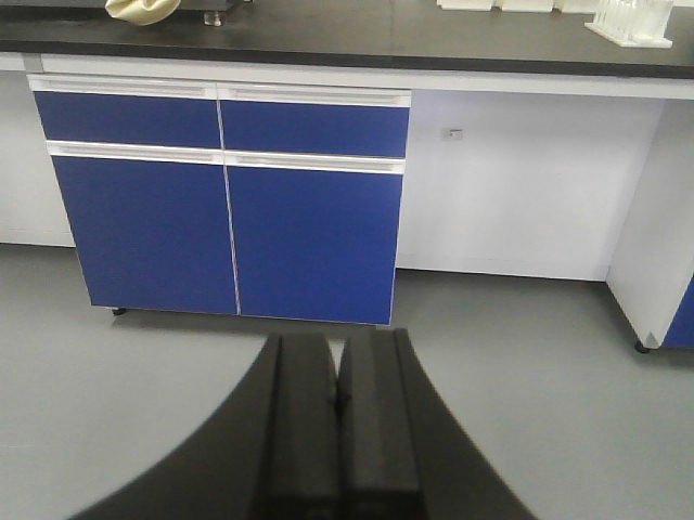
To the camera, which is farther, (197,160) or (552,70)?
(197,160)

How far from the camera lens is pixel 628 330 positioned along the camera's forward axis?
1432 mm

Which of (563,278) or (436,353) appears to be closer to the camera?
(436,353)

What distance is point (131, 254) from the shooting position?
50.83 inches

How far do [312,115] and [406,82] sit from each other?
195mm

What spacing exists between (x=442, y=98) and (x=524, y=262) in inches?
22.25

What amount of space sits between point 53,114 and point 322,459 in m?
1.238

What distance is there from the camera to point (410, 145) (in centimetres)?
144.0

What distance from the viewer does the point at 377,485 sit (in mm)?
70

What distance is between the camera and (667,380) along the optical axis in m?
1.286

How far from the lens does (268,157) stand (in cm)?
112.6

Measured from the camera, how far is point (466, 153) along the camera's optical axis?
143.6cm

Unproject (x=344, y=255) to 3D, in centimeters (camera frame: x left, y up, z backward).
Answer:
(-1.9, -4.4, -123.1)

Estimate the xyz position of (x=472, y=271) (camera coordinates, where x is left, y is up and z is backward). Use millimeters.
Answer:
(-415, -107, -1623)

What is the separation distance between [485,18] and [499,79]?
39.9 centimetres

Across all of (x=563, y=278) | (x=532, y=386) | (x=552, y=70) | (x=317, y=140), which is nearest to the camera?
(x=552, y=70)

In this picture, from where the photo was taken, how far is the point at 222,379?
1.266 meters

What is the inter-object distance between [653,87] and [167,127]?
938 millimetres

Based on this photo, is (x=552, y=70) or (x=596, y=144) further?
(x=596, y=144)

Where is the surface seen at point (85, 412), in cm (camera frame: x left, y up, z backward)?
(55.5, -39.0, -118.2)

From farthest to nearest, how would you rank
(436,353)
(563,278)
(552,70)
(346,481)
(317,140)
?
(563,278)
(436,353)
(317,140)
(552,70)
(346,481)

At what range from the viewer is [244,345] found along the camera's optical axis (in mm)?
1362

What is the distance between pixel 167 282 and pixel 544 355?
963 mm
